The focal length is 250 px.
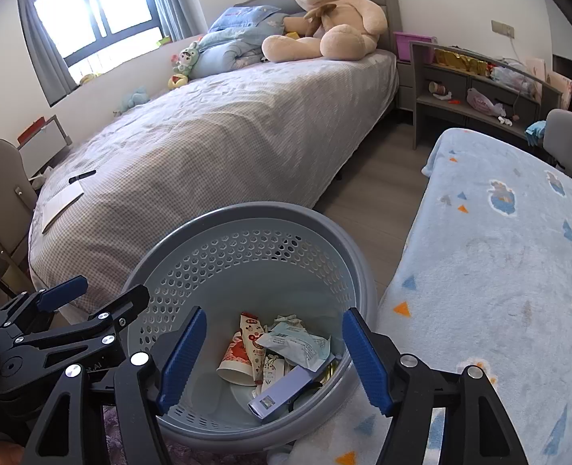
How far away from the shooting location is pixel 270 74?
0.785m

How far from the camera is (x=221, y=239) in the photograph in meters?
0.317

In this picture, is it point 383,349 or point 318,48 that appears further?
point 318,48

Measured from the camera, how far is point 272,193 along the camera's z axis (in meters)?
0.661

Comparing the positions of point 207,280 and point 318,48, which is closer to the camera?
point 207,280

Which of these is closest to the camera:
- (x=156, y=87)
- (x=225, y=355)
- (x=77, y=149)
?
(x=225, y=355)

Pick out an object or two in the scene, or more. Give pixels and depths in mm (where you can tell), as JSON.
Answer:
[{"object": "small lavender box", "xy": [279, 397], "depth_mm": 284}, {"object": "crumpled white packet", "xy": [295, 345], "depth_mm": 332}, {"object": "blue blanket", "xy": [495, 260]}]

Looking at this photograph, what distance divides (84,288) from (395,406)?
0.813 ft

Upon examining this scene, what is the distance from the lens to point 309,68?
754 millimetres

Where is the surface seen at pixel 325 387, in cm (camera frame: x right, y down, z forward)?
(2.7, 9.8, 13.4)

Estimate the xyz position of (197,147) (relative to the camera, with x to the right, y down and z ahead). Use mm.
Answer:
(-174, -172, 452)

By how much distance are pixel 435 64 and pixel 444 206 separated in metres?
1.425

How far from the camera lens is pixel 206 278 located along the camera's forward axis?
13.15 inches

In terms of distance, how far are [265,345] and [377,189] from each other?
0.844m

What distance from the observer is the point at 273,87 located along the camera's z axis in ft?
1.942

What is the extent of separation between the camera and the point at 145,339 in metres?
0.229

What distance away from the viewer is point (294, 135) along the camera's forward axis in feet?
2.138

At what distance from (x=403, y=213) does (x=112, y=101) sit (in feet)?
6.258
